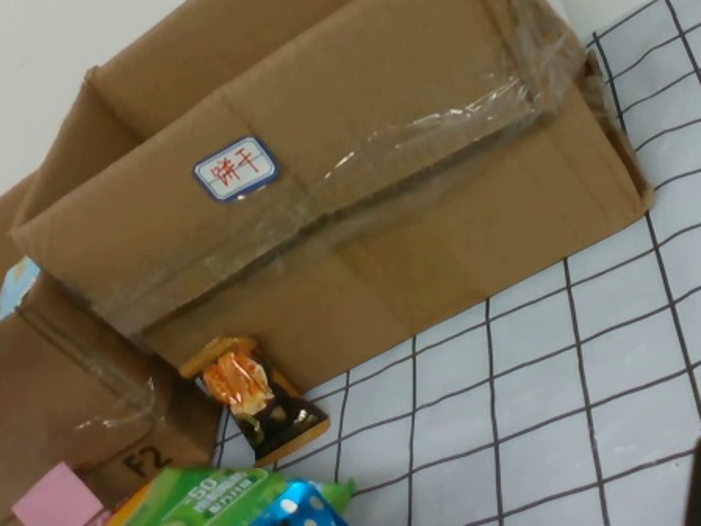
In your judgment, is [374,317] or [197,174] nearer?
[197,174]

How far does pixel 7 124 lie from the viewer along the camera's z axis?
0.691 m

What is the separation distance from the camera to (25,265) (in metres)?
0.613

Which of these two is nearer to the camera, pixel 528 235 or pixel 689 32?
pixel 528 235

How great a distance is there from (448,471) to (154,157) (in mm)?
205

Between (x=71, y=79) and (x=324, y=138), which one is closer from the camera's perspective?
(x=324, y=138)

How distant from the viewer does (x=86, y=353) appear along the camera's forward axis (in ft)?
1.723

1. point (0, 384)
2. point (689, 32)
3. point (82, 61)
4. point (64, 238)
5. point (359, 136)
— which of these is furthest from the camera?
point (82, 61)

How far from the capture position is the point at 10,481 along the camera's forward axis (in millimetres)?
572

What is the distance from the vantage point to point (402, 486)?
0.470 meters

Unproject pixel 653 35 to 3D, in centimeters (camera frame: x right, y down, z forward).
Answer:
(19.1, -14.4, 59.6)

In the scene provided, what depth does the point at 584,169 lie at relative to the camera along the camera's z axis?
46.5 cm

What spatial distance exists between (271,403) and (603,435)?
198 mm

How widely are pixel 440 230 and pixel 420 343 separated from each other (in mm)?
80

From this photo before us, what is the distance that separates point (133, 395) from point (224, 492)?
12.4 centimetres

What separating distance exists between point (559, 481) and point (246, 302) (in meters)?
0.193

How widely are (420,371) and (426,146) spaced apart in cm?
14.1

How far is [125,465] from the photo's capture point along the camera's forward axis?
57.4 centimetres

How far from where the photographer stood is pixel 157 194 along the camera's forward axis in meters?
0.461

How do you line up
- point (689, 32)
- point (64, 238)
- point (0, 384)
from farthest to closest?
1. point (689, 32)
2. point (0, 384)
3. point (64, 238)

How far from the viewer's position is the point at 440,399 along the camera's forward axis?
1.620ft

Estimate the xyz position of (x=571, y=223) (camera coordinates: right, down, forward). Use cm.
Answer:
(11.5, -2.1, 48.8)

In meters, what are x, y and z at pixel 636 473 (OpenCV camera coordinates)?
(0.119, 0.087, 0.393)
